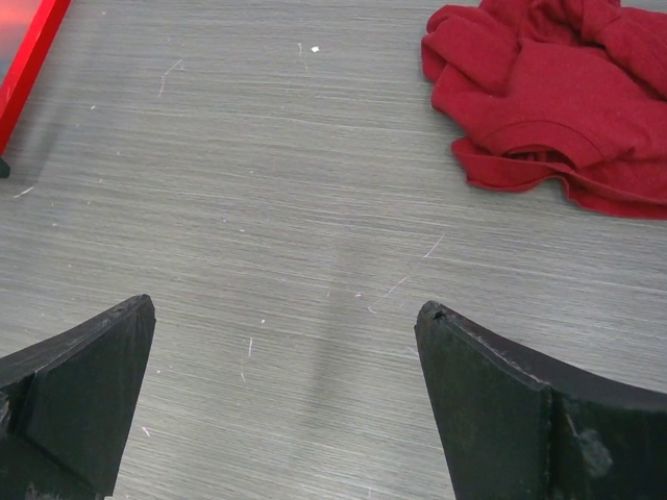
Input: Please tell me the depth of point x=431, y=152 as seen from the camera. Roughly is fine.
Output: 18 in
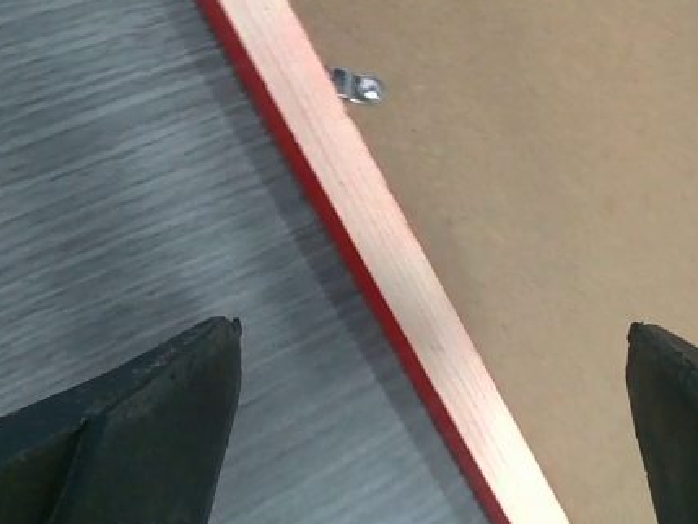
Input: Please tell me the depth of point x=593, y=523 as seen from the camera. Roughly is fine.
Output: 8 in
